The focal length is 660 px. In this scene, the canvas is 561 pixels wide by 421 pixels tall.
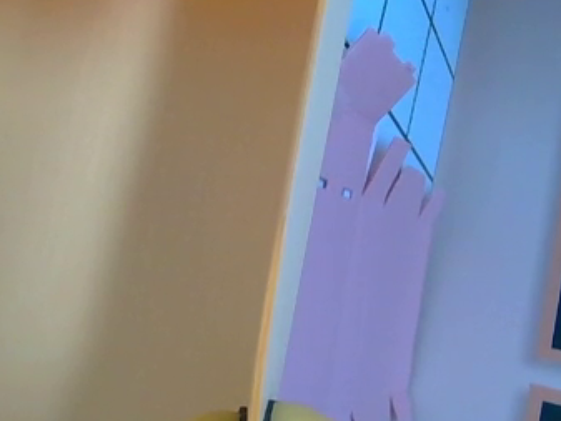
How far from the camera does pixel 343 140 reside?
385 millimetres

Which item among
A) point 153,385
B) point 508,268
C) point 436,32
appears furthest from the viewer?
point 508,268

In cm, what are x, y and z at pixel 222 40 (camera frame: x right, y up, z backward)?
(-1.2, 3.4, -13.2)

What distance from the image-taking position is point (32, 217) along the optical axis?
136 millimetres

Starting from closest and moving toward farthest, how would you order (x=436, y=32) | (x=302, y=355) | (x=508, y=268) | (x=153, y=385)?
(x=153, y=385) < (x=302, y=355) < (x=436, y=32) < (x=508, y=268)

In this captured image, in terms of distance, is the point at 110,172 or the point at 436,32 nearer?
the point at 110,172

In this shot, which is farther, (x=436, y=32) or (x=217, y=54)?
(x=436, y=32)

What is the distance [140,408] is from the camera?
4.99 inches

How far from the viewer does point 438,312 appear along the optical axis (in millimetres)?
592

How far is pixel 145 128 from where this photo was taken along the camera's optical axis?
0.133 metres

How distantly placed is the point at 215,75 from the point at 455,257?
0.503 meters

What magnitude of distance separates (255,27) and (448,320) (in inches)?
19.62

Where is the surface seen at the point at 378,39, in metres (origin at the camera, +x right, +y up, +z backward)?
(0.051, 0.089, -0.347)

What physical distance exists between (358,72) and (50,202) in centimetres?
25.2

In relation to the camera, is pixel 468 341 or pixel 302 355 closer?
pixel 302 355

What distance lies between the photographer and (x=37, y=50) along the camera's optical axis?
0.454 ft

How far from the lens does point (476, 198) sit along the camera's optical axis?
609 mm

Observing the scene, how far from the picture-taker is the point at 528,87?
2.041ft

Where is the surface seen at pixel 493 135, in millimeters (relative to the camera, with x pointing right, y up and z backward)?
(195, 69, -620)

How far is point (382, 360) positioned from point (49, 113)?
41.4 centimetres

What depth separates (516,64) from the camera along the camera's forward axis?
63.2 cm

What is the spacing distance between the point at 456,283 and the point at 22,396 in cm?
50.7

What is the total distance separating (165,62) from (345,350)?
1.082 ft
